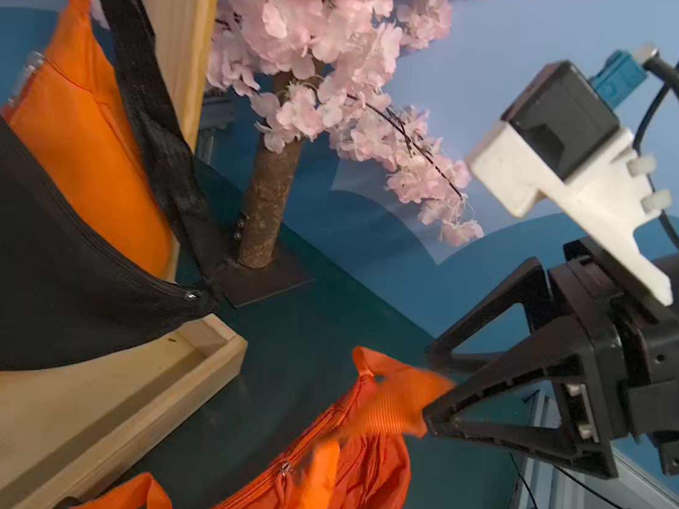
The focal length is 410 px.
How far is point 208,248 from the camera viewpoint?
14.43 inches

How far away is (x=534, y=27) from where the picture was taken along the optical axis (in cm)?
49.4

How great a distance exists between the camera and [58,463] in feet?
1.064

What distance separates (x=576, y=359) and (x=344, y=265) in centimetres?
58.3

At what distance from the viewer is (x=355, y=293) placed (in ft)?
2.057

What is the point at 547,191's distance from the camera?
0.162m

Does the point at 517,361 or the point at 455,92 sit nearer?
the point at 517,361

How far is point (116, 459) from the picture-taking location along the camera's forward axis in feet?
1.025

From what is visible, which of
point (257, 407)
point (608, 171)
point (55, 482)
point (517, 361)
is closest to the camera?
point (608, 171)

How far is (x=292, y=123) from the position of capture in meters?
0.446

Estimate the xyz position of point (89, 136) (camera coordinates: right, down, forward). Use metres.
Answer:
(-0.160, -0.070, 0.280)

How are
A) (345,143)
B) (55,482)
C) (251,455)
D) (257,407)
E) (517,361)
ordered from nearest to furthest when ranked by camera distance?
(517,361) < (55,482) < (251,455) < (257,407) < (345,143)

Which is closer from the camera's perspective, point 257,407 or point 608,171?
point 608,171

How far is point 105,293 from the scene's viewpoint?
1.012ft

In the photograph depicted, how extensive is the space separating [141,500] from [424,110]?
1.740 ft

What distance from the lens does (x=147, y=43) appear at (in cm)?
25.1

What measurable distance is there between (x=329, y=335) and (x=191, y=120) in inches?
12.11

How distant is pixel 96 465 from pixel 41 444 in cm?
6.8

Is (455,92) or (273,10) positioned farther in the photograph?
(455,92)

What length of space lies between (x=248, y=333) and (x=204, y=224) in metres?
0.182

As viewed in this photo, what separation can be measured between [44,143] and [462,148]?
18.95 inches

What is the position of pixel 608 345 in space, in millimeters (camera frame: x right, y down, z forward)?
(110, 35, 159)

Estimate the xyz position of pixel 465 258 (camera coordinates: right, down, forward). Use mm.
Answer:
(201, 9, 642)
